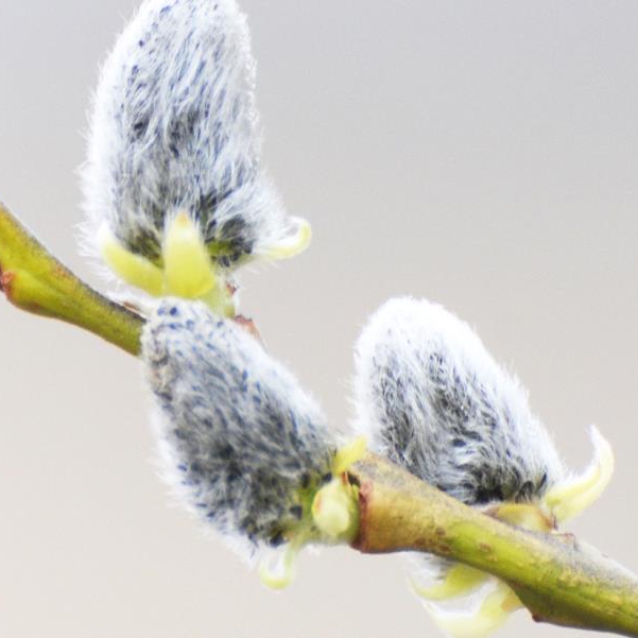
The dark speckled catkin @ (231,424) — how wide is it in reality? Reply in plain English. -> The width across the dark speckled catkin @ (231,424) works out to 12 mm.
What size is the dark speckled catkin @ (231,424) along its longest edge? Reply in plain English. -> Measured end to end, the dark speckled catkin @ (231,424) is approximately 20 mm.
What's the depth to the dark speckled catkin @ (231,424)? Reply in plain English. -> The estimated depth of the dark speckled catkin @ (231,424) from the camera is 139 mm.
